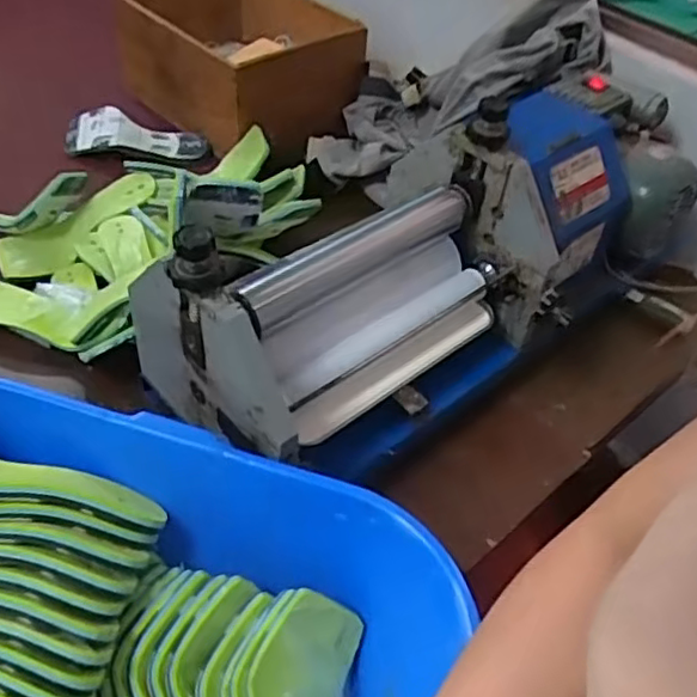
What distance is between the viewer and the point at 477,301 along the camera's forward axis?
770 millimetres

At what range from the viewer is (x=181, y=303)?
0.58 meters

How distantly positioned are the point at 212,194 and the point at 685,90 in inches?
24.53

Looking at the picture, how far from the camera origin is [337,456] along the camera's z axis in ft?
2.21

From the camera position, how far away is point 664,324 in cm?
92.6

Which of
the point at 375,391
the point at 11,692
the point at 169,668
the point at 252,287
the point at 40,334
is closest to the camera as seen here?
the point at 11,692

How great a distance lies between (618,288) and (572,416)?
0.19 m

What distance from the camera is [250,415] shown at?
569 millimetres

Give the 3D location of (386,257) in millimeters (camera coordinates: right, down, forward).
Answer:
(36, -87, 697)

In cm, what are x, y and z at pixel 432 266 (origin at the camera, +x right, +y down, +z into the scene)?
(8.5, -8.5, 74.8)

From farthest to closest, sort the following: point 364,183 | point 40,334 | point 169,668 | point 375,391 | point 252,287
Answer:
1. point 364,183
2. point 40,334
3. point 375,391
4. point 252,287
5. point 169,668

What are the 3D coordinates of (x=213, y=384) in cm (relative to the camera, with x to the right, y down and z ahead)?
(-11.4, 3.0, 61.0)

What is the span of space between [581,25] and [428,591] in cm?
76.8

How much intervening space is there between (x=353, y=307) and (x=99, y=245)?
380 millimetres

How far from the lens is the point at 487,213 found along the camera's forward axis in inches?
29.86

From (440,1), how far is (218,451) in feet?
2.82

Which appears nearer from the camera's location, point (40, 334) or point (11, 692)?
point (11, 692)

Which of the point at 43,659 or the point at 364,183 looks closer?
the point at 43,659

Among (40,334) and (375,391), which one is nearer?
(375,391)

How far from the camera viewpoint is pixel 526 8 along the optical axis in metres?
1.00

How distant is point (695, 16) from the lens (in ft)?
3.30

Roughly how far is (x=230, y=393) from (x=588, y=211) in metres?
0.44

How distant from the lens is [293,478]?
55.5 centimetres
